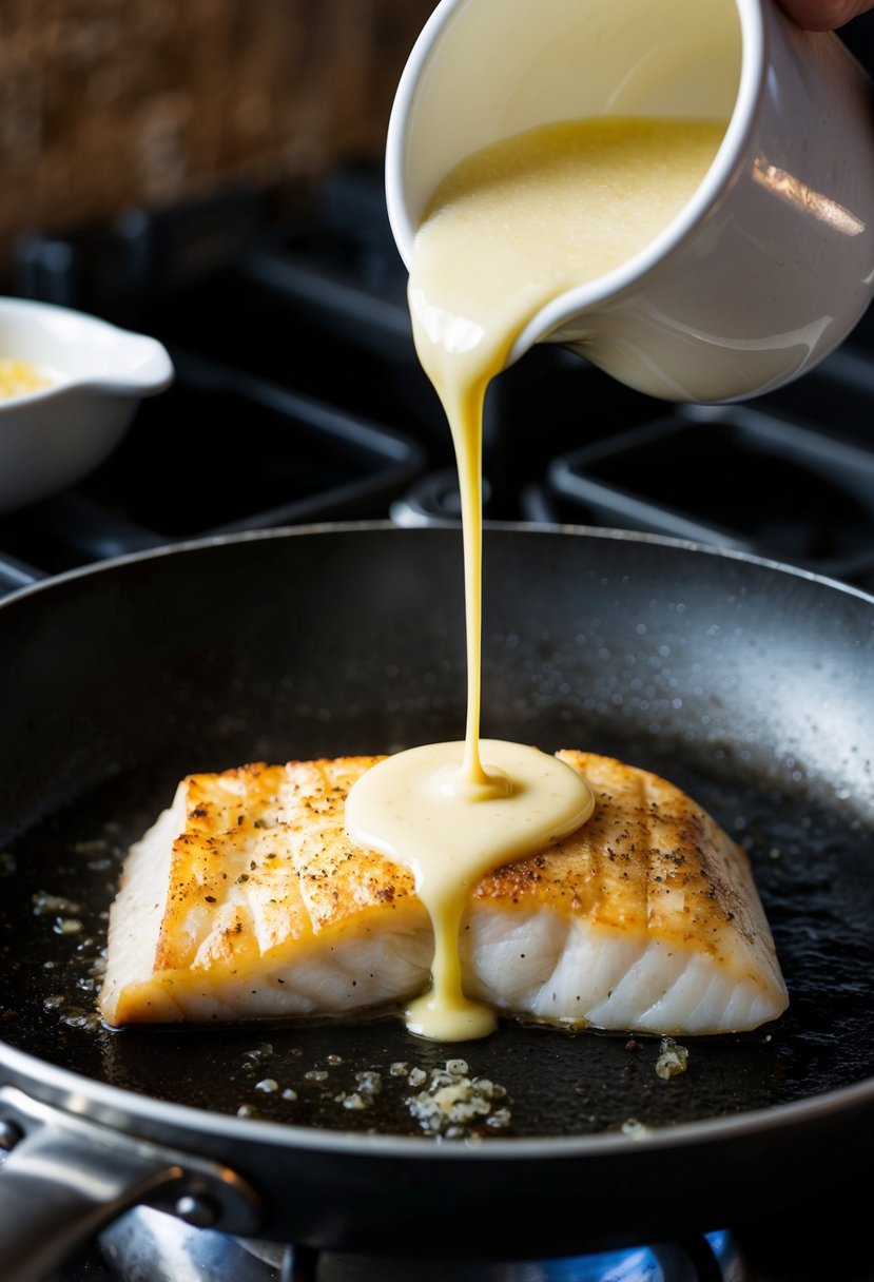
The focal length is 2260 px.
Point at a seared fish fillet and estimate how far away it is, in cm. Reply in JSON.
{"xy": [367, 926], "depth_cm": 48.2}
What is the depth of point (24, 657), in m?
0.555
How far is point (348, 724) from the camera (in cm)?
58.4
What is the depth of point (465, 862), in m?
0.485
